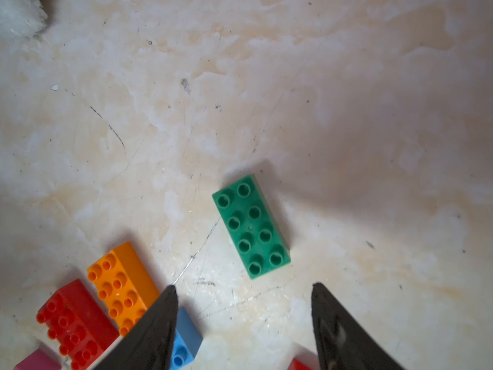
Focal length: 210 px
Q1. Starting at the orange brick near (119, 276) and applying the offset to the green lego brick near (240, 203) twice, on which side of the green lego brick near (240, 203) do you land, right or left?
A1. right

Q2. From the camera's viewpoint, would 'go right of the green lego brick near (240, 203)' be a good hint for finding the orange brick near (119, 276)?
A2. no

